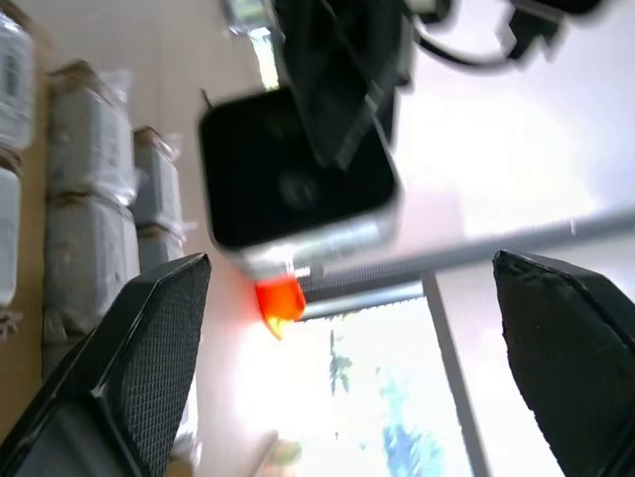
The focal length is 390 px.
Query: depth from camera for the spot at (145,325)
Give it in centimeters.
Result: That's 6.4 centimeters.
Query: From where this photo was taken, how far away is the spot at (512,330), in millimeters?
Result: I'd estimate 89 millimeters.
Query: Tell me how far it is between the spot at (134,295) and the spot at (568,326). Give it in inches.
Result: Just about 3.0 inches.
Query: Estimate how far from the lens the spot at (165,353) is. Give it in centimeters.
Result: 7.1 centimeters from the camera.
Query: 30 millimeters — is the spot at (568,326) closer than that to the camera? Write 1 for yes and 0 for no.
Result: 0
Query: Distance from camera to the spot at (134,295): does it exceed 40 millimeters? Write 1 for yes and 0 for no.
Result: 1
